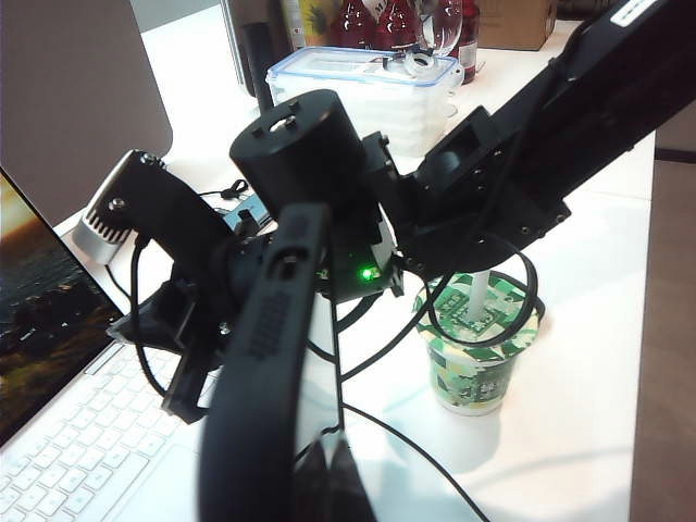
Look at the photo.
1. Depth of the spot at pixel x=427, y=266 from the viewer?
approx. 268 millimeters
2. Depth of the spot at pixel x=74, y=426 from the viewer?
approx. 425 millimeters
3. Depth of the spot at pixel x=108, y=223 from the viewer?
approx. 257 millimeters
4. Depth of the spot at pixel x=76, y=24 from the viewer?
approx. 612 millimeters
5. Depth of the spot at pixel x=25, y=269 from the viewer?
approx. 442 millimeters
6. Depth of the spot at pixel x=659, y=62 from the viewer?
approx. 207 millimeters
